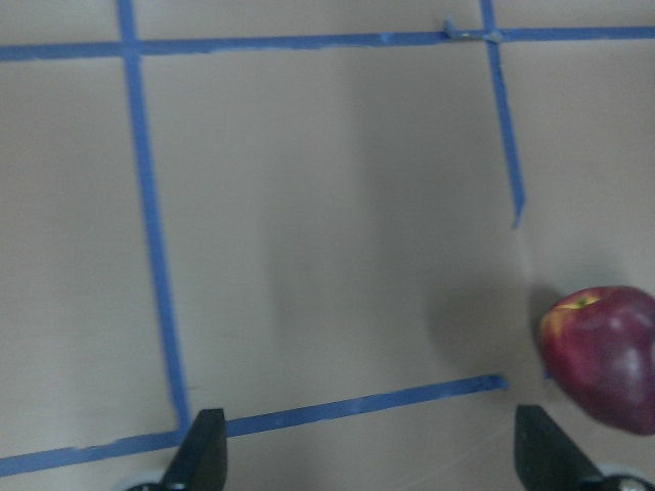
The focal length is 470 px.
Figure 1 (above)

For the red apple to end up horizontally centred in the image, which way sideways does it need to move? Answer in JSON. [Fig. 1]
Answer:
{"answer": "left"}
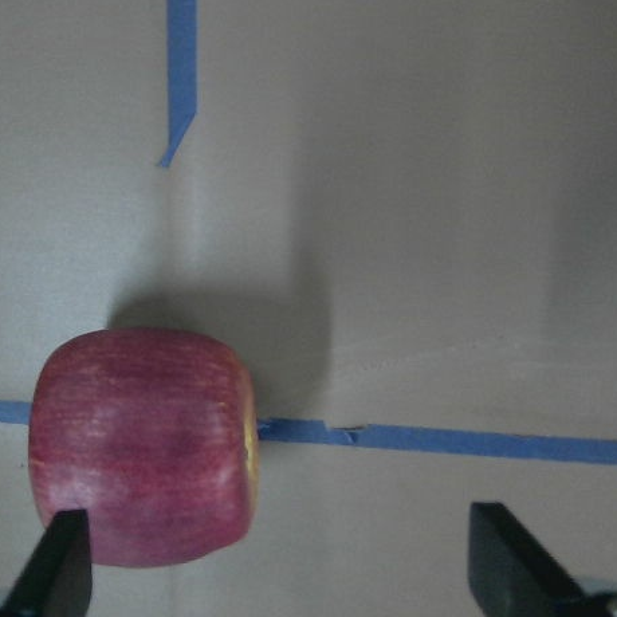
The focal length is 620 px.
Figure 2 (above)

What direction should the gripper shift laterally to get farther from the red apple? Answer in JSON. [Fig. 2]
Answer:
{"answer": "right"}
